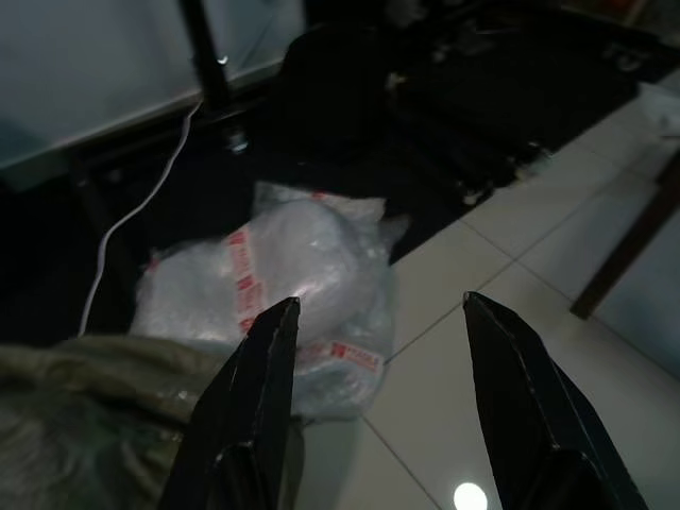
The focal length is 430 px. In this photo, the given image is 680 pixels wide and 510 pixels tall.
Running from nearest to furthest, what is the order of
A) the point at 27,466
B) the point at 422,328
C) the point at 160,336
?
the point at 27,466 → the point at 160,336 → the point at 422,328

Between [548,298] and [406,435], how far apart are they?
48.0cm

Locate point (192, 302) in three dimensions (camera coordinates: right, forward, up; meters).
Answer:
(-0.271, 0.770, -0.085)

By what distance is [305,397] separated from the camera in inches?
33.20

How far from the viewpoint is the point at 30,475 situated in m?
0.42

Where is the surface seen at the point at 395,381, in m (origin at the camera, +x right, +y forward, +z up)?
(0.107, 0.909, -0.268)

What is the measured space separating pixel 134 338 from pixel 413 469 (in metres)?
0.56

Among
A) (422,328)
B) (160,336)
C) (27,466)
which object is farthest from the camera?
(422,328)

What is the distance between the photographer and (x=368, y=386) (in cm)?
86.4

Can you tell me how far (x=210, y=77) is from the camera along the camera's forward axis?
3.964 feet

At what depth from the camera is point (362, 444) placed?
845 mm

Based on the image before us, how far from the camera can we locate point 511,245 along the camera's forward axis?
112.3cm

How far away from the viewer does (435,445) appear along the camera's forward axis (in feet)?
2.75

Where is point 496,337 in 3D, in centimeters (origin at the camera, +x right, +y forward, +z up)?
(3.2, 9.2, -1.8)

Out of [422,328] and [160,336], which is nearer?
[160,336]

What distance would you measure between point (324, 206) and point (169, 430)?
18.57 inches

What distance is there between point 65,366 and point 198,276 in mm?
305

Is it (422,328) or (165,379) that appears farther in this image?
(422,328)

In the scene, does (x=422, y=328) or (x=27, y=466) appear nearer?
(x=27, y=466)

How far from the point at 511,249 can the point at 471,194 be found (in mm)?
188

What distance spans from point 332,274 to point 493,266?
1.657ft

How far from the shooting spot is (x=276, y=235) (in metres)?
0.82

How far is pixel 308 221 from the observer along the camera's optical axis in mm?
806
